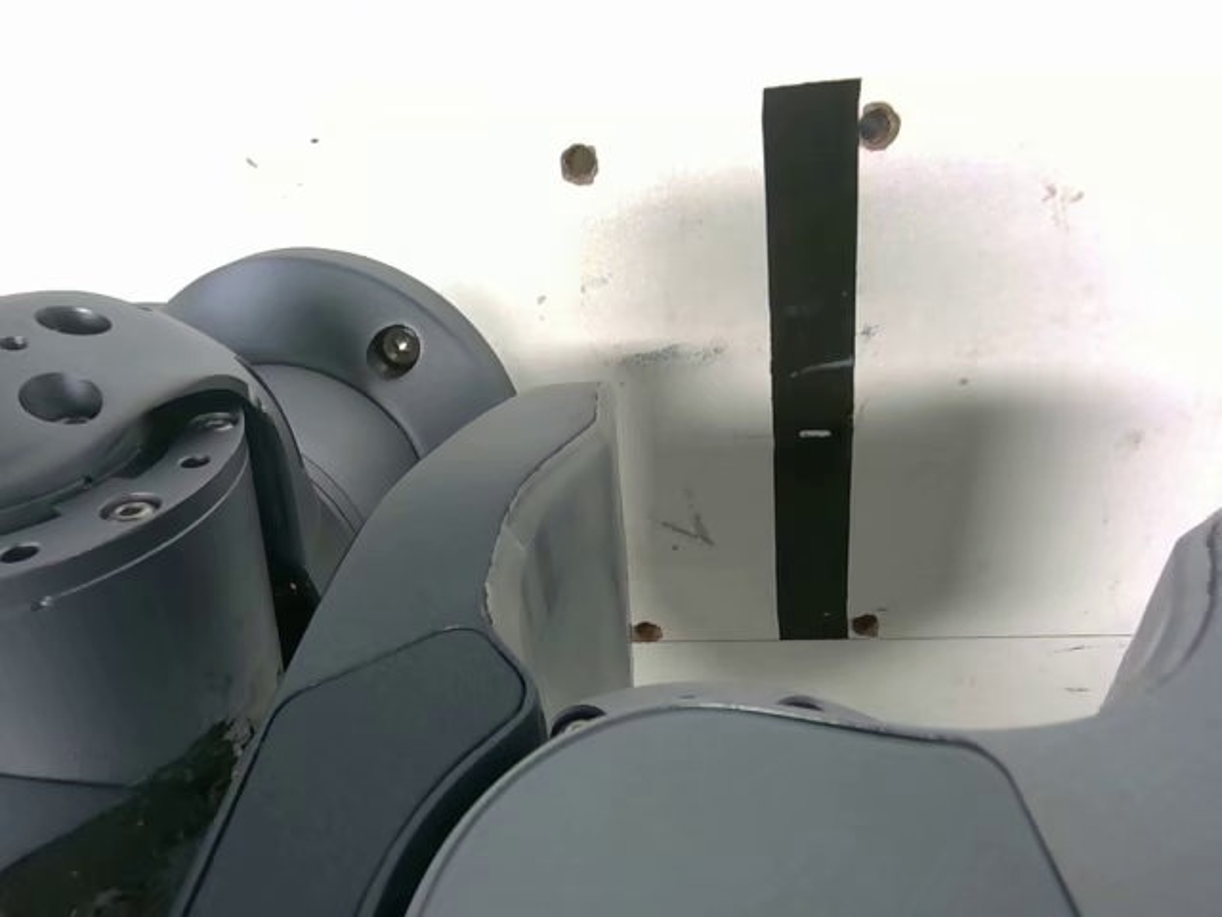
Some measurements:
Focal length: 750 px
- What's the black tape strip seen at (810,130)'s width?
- around 0.8 inches
